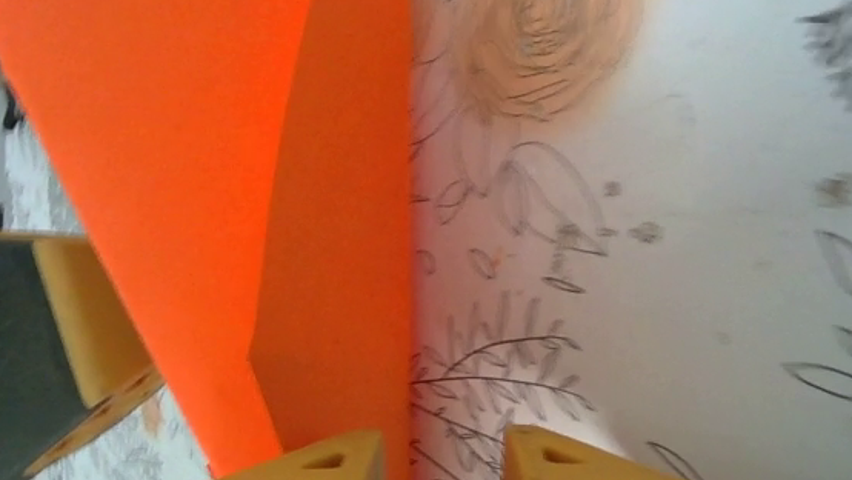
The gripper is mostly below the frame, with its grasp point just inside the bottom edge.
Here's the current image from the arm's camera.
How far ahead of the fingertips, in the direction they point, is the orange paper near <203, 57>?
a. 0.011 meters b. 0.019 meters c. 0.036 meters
c
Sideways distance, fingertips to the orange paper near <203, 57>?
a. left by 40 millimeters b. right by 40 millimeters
a
